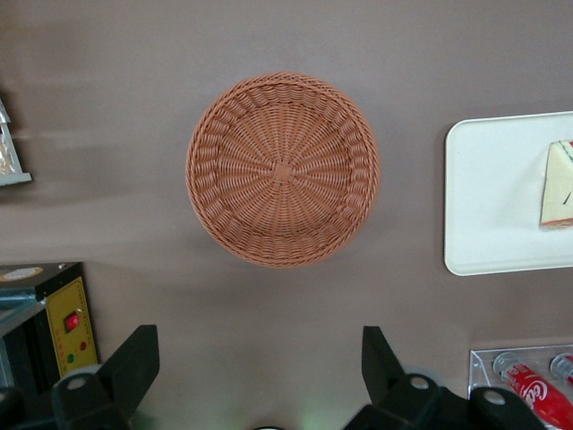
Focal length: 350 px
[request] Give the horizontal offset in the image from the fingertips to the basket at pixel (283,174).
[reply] right 0.005 m
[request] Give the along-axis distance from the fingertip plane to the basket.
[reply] 0.419 m
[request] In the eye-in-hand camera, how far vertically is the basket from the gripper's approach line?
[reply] up 0.058 m
